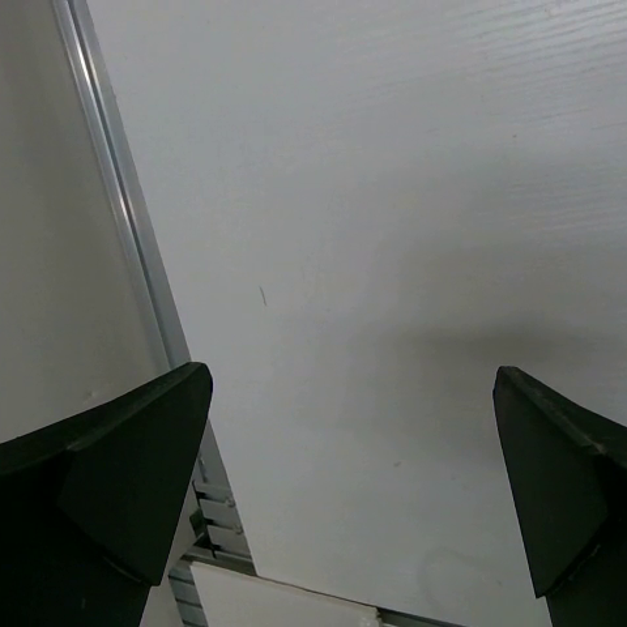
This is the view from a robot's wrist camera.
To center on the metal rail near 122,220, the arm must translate left.
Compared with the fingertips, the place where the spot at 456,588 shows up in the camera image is lower.
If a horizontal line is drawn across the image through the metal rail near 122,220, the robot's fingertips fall below it.
